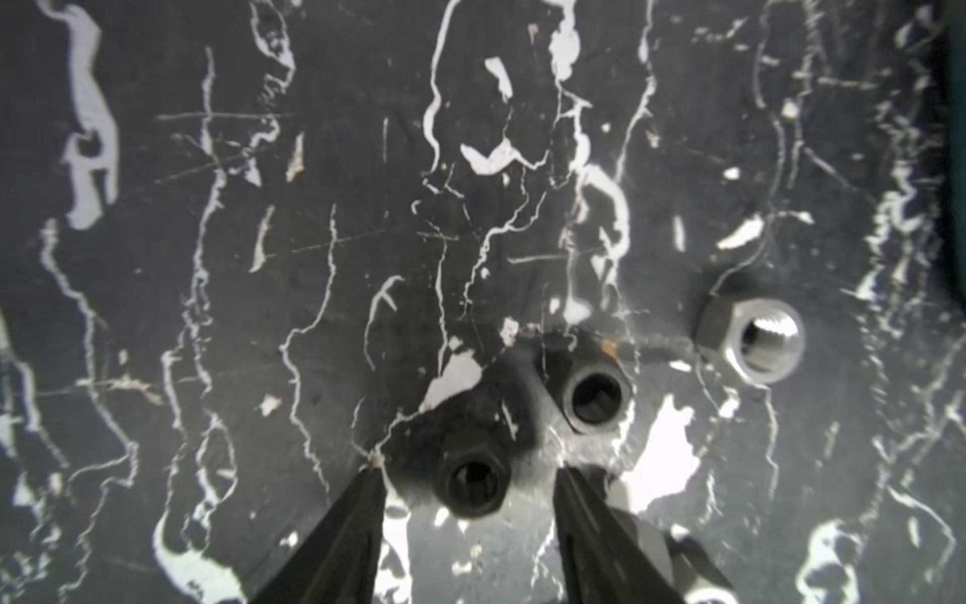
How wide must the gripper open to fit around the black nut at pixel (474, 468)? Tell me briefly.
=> roughly 0.8 inches
